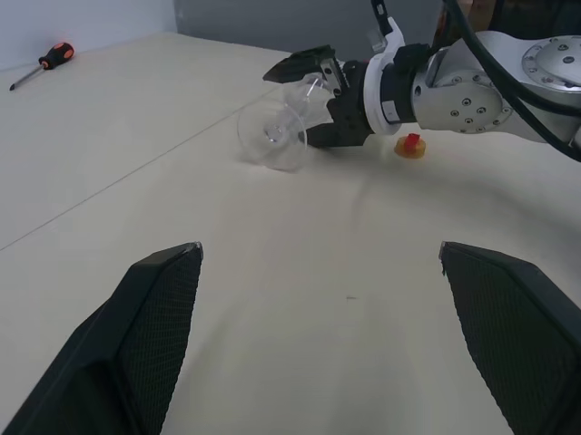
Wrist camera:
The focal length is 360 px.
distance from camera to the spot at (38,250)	234 millimetres
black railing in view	no
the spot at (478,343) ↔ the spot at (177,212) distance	230 millimetres
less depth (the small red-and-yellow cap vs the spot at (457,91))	the spot at (457,91)
